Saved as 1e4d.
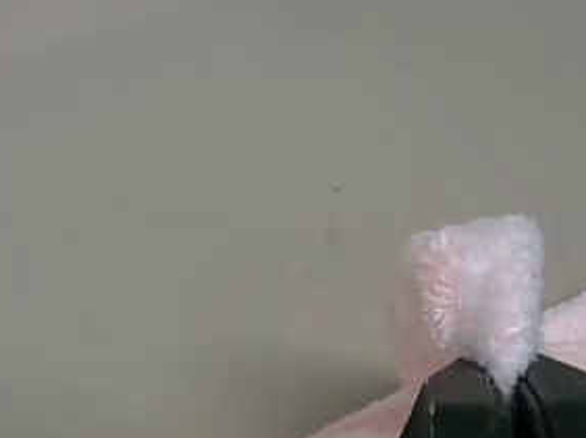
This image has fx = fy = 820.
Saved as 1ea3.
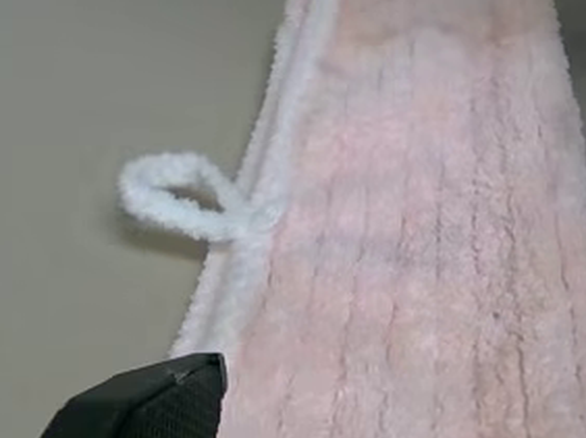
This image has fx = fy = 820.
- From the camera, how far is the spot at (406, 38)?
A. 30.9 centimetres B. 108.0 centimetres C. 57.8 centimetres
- A. 30.9 centimetres
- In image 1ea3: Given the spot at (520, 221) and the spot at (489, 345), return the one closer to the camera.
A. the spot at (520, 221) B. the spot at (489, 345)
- B. the spot at (489, 345)
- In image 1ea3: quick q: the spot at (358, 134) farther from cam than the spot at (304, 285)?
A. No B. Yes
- B. Yes
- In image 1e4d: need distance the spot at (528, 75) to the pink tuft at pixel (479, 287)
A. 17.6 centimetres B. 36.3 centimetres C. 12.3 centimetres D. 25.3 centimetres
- B. 36.3 centimetres
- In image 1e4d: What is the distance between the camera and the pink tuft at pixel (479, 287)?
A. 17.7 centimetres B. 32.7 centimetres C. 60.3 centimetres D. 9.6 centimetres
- D. 9.6 centimetres
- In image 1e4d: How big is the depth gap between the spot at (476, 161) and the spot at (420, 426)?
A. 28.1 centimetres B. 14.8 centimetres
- A. 28.1 centimetres
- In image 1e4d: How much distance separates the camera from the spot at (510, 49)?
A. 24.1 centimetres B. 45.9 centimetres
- B. 45.9 centimetres
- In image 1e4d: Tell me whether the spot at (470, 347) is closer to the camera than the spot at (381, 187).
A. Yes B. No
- A. Yes
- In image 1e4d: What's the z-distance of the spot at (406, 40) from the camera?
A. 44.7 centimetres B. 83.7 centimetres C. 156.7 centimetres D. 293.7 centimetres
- A. 44.7 centimetres
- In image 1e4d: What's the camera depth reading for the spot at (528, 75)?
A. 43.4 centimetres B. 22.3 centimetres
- A. 43.4 centimetres
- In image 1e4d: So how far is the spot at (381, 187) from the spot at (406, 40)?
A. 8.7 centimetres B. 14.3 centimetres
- B. 14.3 centimetres
